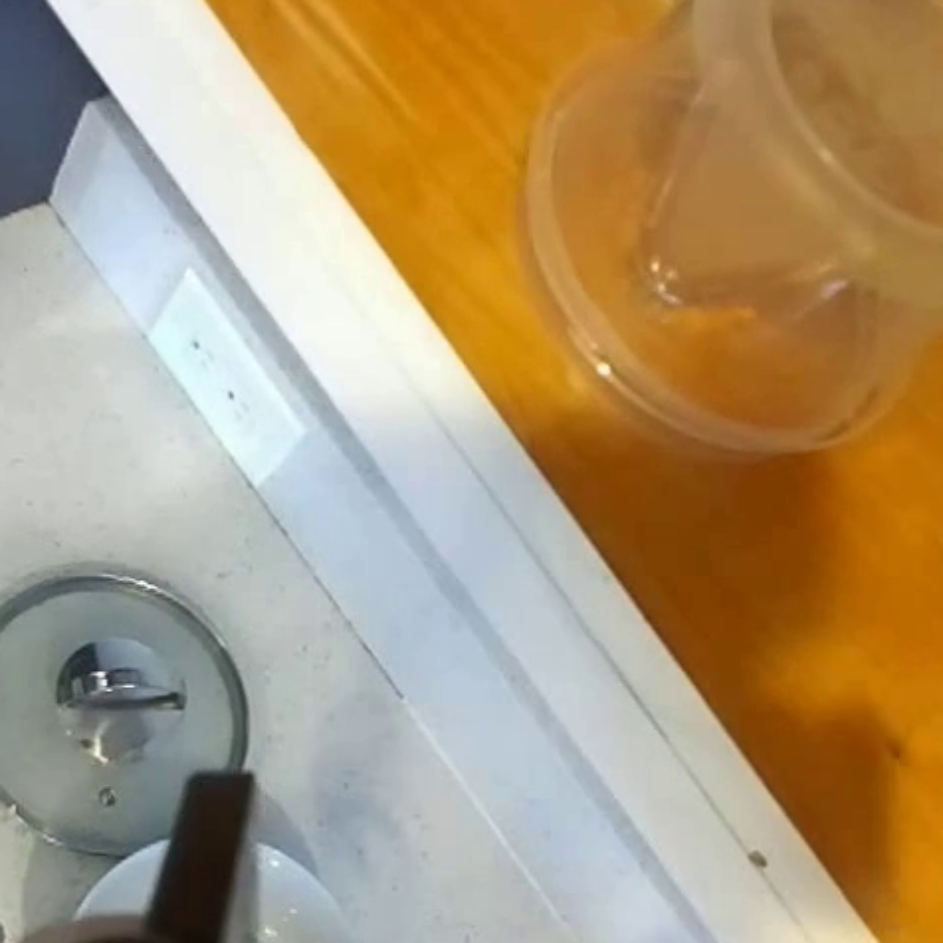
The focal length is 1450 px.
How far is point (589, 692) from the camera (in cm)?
36.7
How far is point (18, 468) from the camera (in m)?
0.899
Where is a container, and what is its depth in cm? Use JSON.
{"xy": [779, 212], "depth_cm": 30.9}
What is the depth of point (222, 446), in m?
0.967
